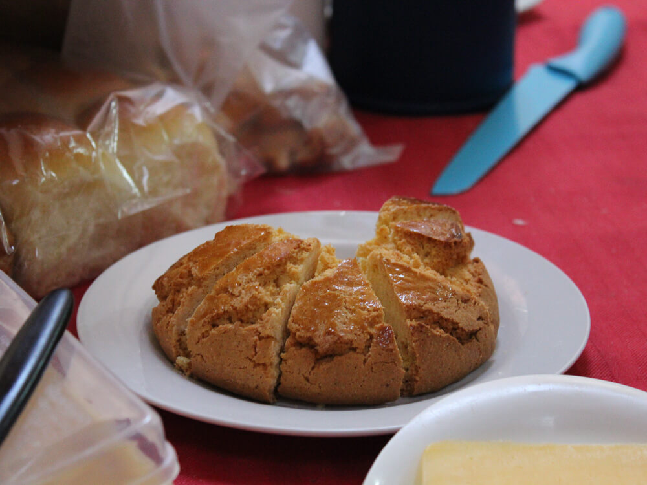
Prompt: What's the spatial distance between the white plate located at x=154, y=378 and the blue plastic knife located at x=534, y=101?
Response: ~49.7 cm

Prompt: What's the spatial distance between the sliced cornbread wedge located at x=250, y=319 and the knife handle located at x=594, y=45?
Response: ~56.0 cm

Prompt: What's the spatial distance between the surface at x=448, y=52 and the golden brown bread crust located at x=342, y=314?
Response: ~42.0 cm

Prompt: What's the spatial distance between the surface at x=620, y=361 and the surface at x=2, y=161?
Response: ~33.0 cm

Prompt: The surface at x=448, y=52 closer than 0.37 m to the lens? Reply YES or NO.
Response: NO

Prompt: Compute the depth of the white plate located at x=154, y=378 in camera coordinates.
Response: ~45.9 cm

